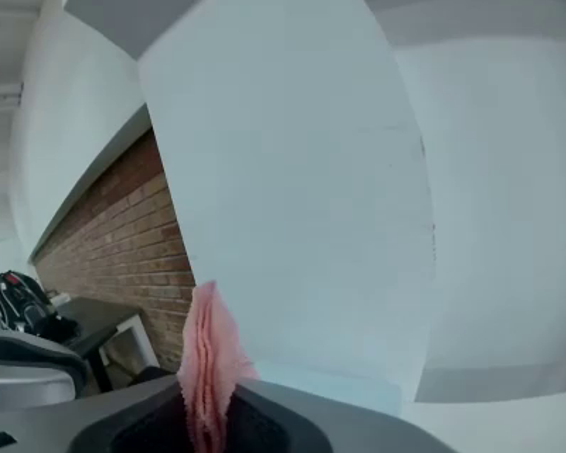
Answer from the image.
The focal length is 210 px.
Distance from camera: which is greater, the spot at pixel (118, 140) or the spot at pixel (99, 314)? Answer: The spot at pixel (99, 314).
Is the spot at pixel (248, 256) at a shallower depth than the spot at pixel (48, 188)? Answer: Yes.
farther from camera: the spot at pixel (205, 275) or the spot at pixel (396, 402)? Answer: The spot at pixel (205, 275).
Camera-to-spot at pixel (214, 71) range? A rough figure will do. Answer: 30 cm.
